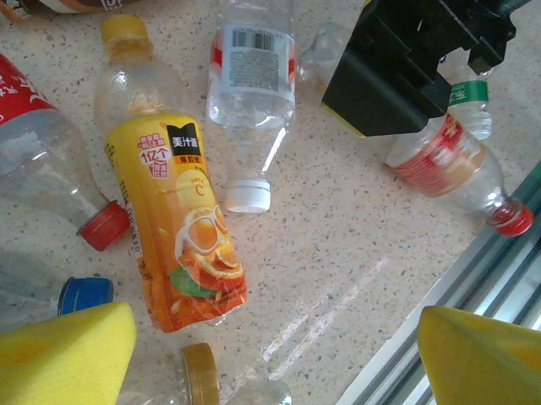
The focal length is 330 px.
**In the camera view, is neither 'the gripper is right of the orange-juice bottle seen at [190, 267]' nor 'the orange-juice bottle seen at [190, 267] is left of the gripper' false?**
Yes

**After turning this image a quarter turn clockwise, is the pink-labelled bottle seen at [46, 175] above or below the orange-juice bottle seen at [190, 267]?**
Above

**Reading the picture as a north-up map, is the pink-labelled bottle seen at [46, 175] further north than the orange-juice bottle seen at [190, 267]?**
Yes

